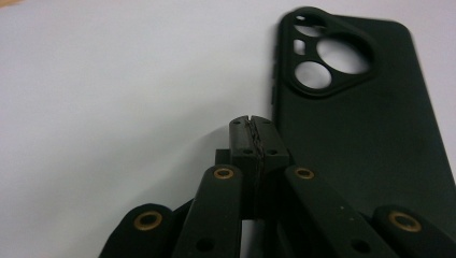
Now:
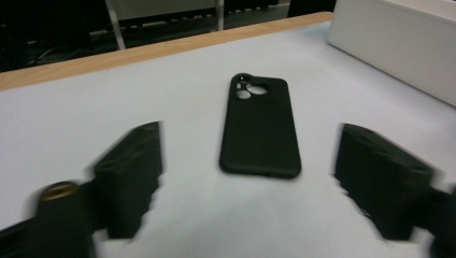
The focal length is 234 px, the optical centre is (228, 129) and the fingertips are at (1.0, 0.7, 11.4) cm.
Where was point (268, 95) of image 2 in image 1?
[373, 75]
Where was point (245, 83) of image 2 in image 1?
[315, 37]
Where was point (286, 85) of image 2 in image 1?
[410, 39]
